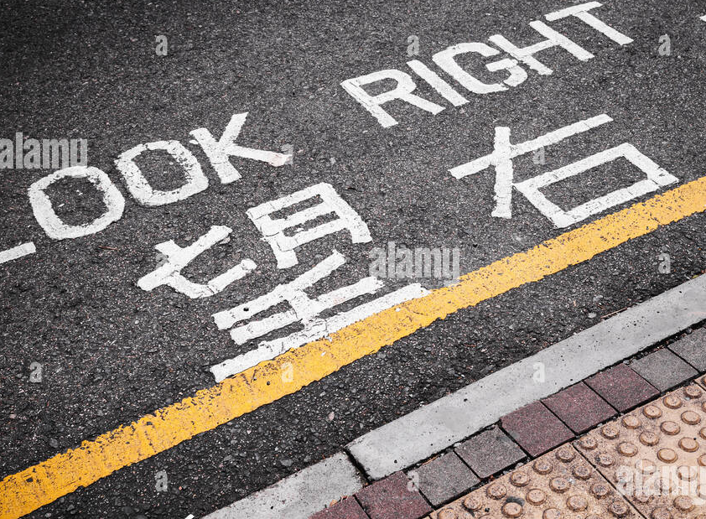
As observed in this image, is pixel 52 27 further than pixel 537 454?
Yes

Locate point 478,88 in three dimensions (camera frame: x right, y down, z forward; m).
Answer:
(0.71, -0.96, 4.27)

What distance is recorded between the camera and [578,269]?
323cm

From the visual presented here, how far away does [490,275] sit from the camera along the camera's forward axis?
324cm

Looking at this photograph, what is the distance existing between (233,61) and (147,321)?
2.03m

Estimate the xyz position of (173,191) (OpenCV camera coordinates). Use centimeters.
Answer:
(-86, -32, 375)

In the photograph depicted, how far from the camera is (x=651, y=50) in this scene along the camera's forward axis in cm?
445

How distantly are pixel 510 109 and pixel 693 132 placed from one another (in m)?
0.97

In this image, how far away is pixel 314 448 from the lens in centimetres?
267

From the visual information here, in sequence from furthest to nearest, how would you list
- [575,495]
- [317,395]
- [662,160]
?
1. [662,160]
2. [317,395]
3. [575,495]

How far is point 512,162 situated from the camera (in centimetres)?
377

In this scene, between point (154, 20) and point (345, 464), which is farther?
point (154, 20)

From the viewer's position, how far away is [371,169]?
3799 mm

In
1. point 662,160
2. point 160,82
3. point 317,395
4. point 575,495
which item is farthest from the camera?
point 160,82

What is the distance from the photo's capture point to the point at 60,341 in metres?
3.13

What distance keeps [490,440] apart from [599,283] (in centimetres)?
97

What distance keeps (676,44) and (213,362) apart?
11.1 feet

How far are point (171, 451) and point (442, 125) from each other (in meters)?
2.24

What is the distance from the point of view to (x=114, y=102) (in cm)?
436

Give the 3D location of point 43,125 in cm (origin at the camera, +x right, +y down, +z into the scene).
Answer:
(-165, -71, 424)

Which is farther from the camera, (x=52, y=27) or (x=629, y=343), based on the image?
(x=52, y=27)

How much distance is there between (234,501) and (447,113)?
2437mm

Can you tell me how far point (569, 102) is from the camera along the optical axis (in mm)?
4115
